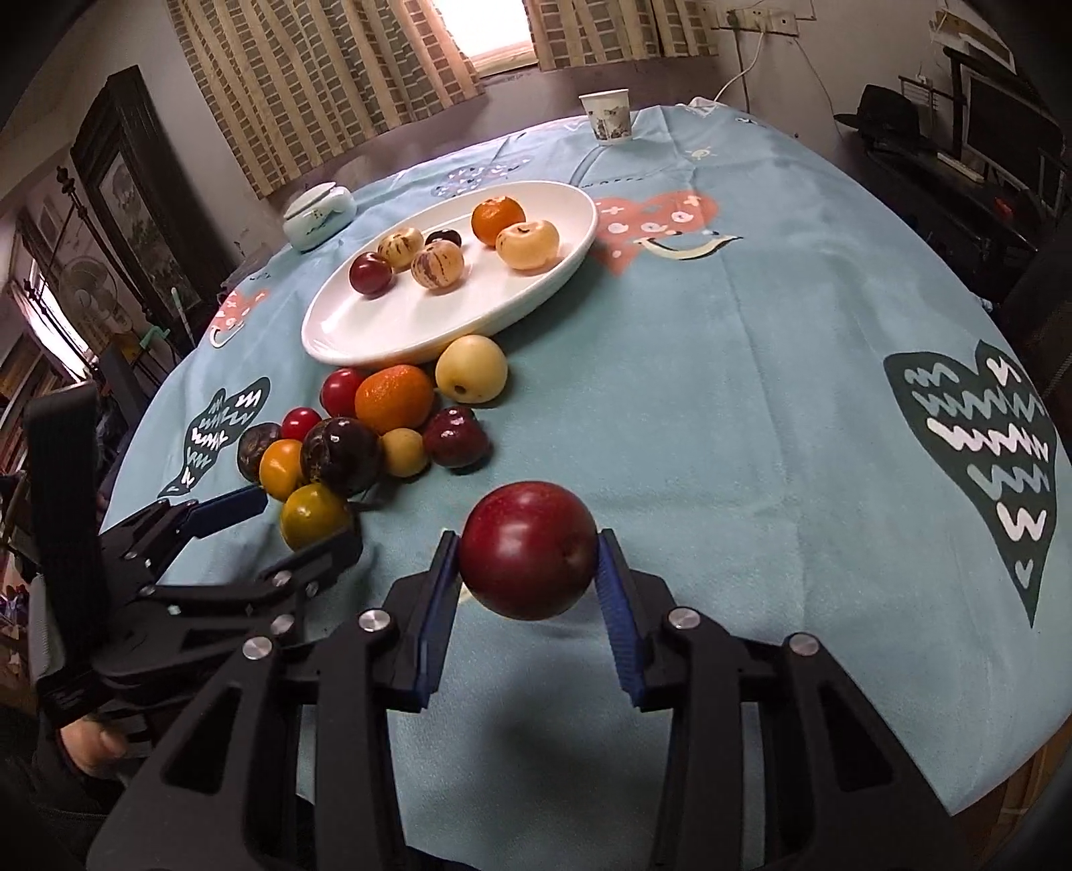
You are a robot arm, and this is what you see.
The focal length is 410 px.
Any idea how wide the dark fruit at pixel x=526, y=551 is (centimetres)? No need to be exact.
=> 4cm.
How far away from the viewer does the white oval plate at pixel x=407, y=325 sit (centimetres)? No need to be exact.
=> 29cm.
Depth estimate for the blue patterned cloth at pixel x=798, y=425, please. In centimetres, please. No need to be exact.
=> 16cm.
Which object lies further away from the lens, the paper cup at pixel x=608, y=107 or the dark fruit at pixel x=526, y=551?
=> The paper cup.
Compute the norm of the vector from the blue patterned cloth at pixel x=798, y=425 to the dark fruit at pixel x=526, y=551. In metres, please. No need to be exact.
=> 0.14m.
